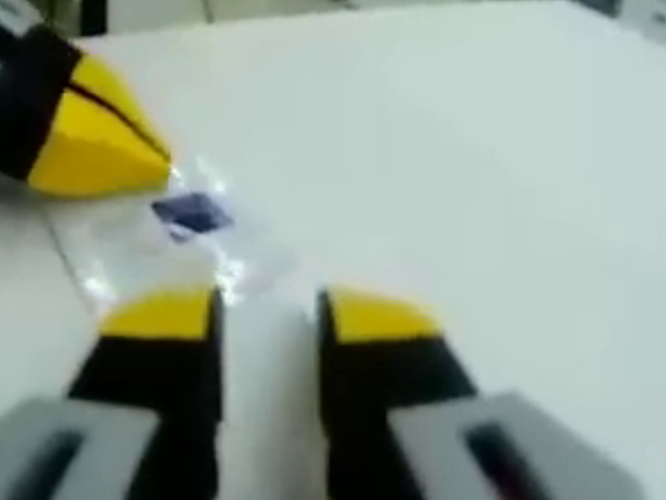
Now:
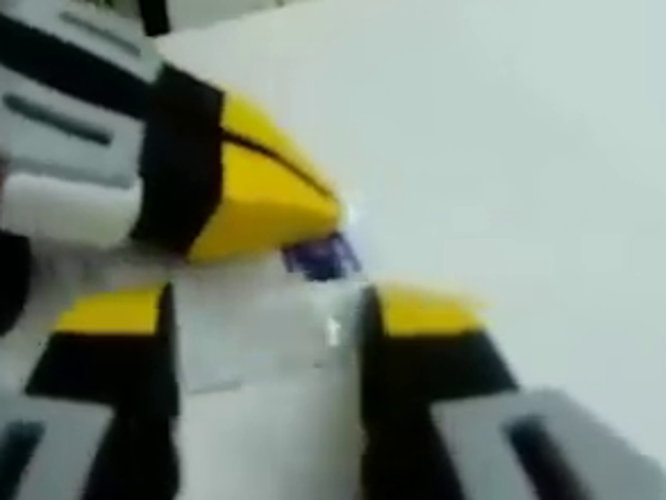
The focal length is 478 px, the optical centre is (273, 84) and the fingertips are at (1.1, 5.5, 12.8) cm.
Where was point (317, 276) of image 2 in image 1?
[189, 229]
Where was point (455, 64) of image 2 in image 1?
[368, 83]
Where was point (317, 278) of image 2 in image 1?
[189, 231]
